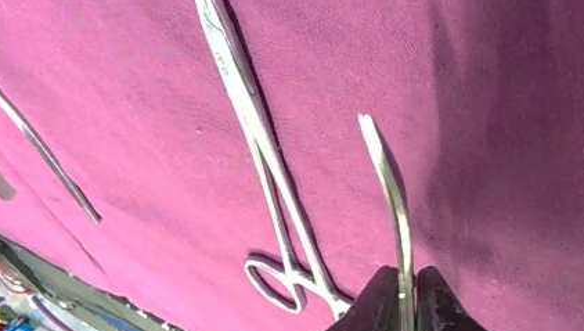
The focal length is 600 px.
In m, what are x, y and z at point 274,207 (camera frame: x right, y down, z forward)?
(-0.005, 0.013, 0.189)

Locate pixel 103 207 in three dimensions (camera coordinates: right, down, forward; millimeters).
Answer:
(-88, 20, 307)

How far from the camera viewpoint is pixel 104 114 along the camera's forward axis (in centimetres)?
22.2

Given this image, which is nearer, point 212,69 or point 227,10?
point 227,10

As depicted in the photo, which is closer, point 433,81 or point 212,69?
point 433,81

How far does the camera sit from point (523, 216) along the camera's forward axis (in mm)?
122

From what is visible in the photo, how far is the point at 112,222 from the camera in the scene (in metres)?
0.314

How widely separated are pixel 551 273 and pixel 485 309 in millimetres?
33

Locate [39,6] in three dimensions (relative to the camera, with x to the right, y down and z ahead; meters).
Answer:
(-0.072, -0.046, 0.195)

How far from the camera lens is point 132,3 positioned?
16.1cm

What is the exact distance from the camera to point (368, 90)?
4.98 inches

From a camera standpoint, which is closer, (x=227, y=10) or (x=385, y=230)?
(x=227, y=10)

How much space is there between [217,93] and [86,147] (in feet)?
0.374

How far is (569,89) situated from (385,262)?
9.3cm

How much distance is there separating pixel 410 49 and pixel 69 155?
0.201 m

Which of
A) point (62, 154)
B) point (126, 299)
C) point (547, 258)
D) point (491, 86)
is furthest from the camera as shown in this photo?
point (126, 299)

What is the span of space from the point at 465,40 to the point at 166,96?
106 millimetres

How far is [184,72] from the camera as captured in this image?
169 millimetres

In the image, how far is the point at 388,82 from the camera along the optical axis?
12.1cm

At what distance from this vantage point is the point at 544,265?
12.8cm

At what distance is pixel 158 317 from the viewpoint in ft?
1.415

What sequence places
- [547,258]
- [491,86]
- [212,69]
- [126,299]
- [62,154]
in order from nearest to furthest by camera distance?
1. [491,86]
2. [547,258]
3. [212,69]
4. [62,154]
5. [126,299]
